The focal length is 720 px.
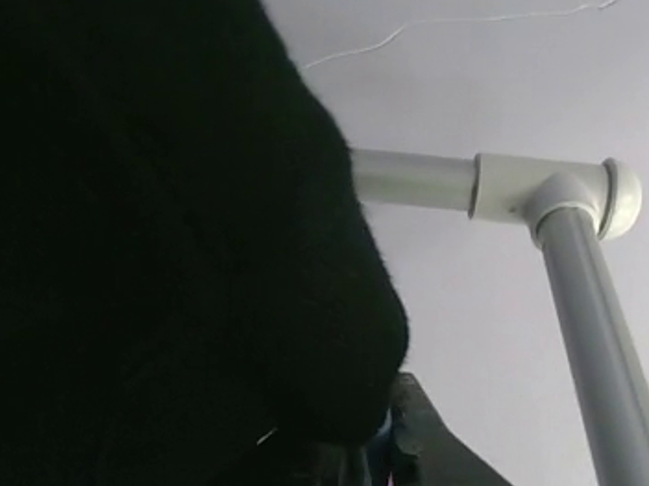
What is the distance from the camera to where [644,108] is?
0.35 metres

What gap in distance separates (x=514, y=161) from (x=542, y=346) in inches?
6.09

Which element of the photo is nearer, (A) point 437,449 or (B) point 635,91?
(A) point 437,449

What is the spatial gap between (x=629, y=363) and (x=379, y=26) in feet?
0.71

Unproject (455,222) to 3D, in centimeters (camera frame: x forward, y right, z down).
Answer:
(37.5, 6.9, -1.0)

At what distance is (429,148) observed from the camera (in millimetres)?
370

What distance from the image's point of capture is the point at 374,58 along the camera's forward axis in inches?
14.10

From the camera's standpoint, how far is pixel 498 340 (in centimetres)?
39.3

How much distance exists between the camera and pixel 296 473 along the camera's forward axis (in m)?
0.09

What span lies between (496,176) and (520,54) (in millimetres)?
107

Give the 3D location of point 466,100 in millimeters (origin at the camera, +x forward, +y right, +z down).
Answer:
(360, 71, -71)

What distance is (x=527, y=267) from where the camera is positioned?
379mm

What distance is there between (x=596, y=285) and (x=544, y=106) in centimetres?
15.8

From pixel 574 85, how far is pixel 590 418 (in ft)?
0.69

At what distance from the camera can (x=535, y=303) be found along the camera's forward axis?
386 mm

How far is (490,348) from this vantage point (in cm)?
39.5

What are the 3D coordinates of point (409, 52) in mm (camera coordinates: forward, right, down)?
(356, 42, -92)

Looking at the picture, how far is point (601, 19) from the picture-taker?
1.124ft

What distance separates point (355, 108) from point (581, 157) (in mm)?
118
